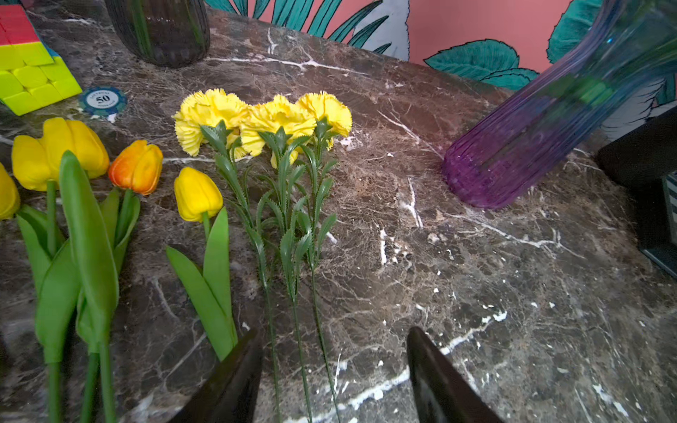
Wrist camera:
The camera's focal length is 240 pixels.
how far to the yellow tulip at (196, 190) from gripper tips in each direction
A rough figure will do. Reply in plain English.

Go 11 centimeters to the left, 1 centimeter up and 12 centimeters forward.

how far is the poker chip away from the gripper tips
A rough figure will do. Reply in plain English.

About 32 centimeters.

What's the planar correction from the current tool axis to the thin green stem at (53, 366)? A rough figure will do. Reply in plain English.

To line the gripper up with the thin green stem at (53, 366) in its own frame, it should move 17 centimeters to the left and 6 centimeters down.

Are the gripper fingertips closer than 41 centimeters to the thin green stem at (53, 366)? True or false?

True

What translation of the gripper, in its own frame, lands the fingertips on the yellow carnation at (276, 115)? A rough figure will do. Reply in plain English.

Measured from the fingertips in the gripper's frame, the yellow carnation at (276, 115) lies 5 centimeters to the left, 6 centimeters up and 18 centimeters forward.

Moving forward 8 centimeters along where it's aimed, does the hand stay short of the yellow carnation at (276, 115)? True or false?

True

